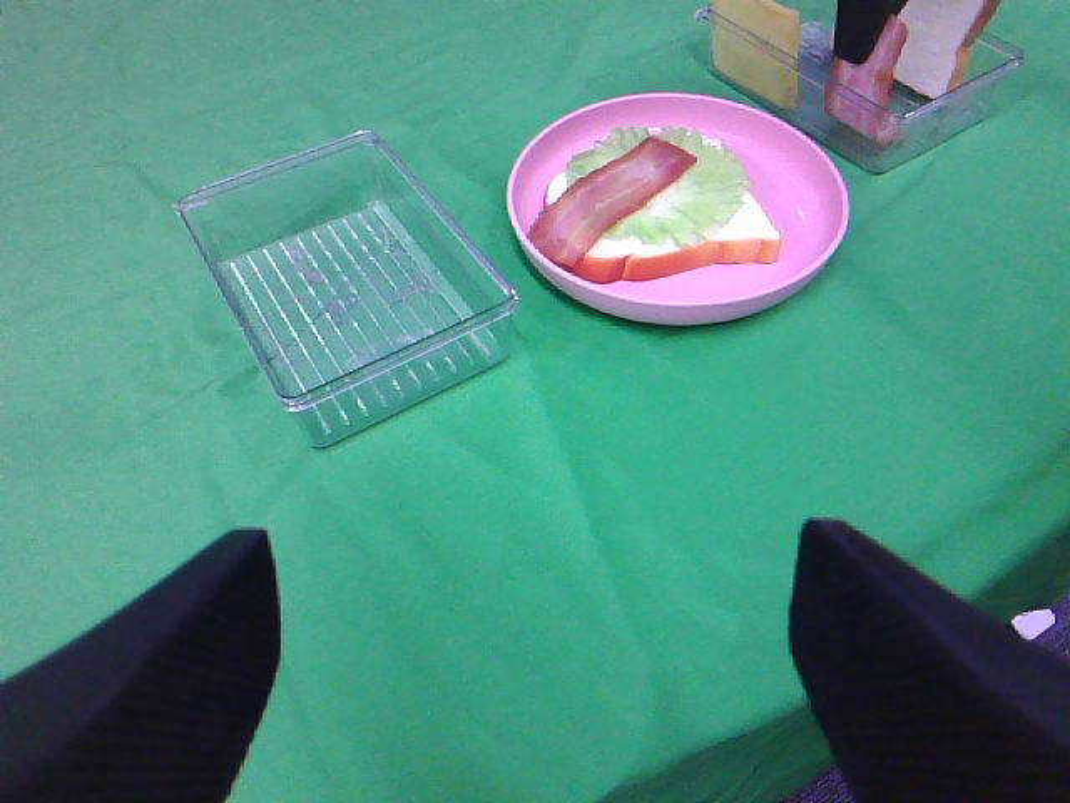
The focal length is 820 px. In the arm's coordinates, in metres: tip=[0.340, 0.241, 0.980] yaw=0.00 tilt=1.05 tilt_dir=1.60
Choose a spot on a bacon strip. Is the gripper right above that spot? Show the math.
Bacon strip: at (626, 183)
Going straight down, the gripper lands: below the picture
Gap right in the picture ≈ 0.055 m
Gap up in the picture ≈ 0.369 m
Picture right, in the arm's axes = (cos(yaw), sin(yaw)) = (cos(0.00), sin(0.00)) = (1.000, 0.000)
Picture up, in the arm's axes = (-sin(yaw), cos(yaw)) = (0.000, 1.000)
Move = gap right * picture right + gap up * picture up = 0.055 * (1.000, 0.000) + 0.369 * (0.000, 1.000) = (0.055, 0.369) m
Goal = tip + move = (0.340, 0.241) + (0.055, 0.369) = (0.395, 0.610) m
Length of the move = sqrt(0.055^2 + 0.369^2) = 0.373 m
Lined up (within 0.02 m)? 0.373 >= 0.02, so no
